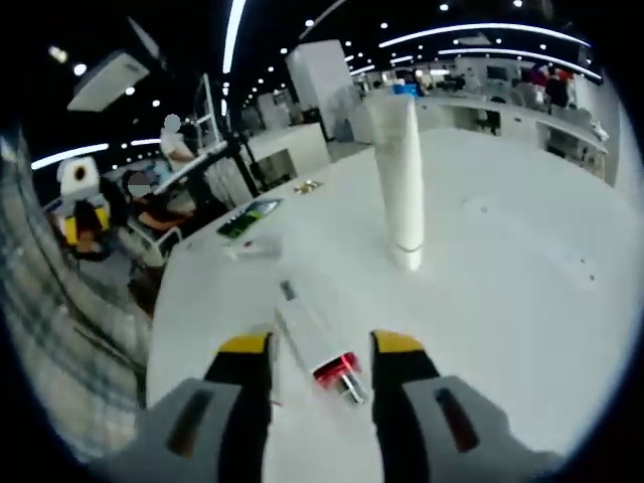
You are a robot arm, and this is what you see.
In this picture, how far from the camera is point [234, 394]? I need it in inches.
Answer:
~2.1 in
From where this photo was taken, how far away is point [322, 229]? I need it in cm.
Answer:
~34.7 cm
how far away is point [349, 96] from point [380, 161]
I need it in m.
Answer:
~3.799 m
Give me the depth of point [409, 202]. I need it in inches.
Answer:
~6.9 in
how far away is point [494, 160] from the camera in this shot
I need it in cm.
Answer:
~37.9 cm
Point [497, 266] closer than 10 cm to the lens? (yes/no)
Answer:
no
